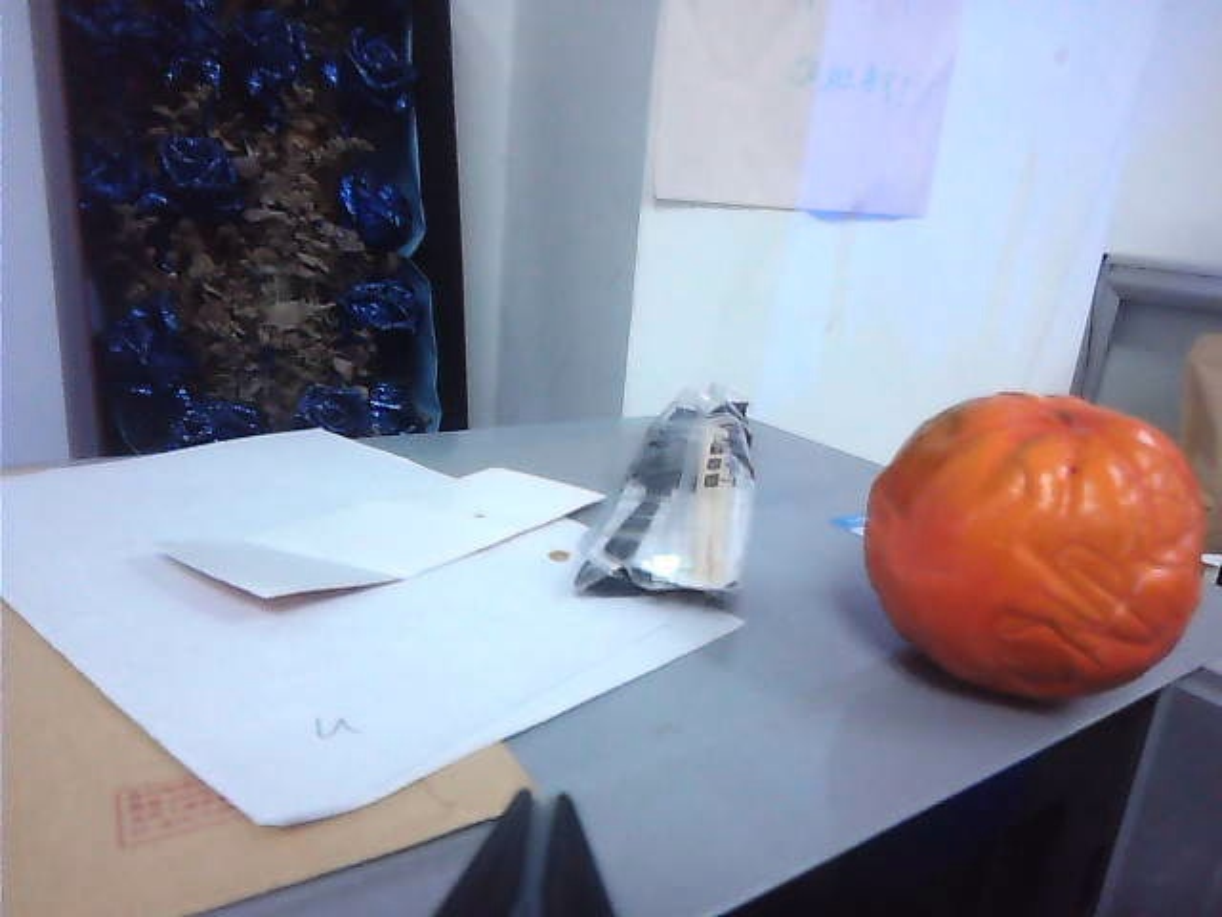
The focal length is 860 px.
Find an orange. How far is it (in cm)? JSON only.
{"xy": [1037, 545], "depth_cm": 18.7}
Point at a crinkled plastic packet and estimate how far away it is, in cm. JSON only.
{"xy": [673, 497], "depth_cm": 30.6}
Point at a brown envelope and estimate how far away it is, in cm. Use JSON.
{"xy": [134, 822], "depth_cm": 14.3}
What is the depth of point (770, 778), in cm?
17.5
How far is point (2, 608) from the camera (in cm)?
20.4
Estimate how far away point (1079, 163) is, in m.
0.838
